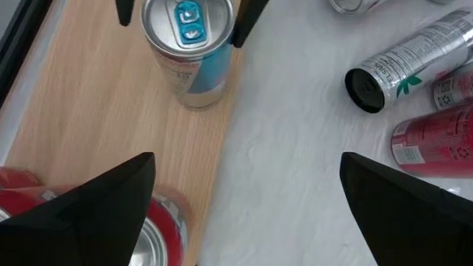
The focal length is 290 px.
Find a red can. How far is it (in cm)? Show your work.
Position in the image: (444, 146)
Endpoints: (444, 110), (444, 177)
Span in pixels = 177 - 110 = 67 px
Physical span ≈ 6.1 cm
Distance = focal length · physical span / span in pixels = 290 · 6.1 / 67 = 26.4 cm
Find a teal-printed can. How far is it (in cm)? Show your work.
Position in the image: (187, 9)
Endpoints: (148, 40), (229, 40)
Span in pixels = 229 - 148 = 81 px
Physical span ≈ 4.2 cm
Distance = focal length · physical span / span in pixels = 290 · 4.2 / 81 = 15.0 cm
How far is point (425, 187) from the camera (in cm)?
7.4
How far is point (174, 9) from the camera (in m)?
0.15
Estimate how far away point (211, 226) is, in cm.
29.4
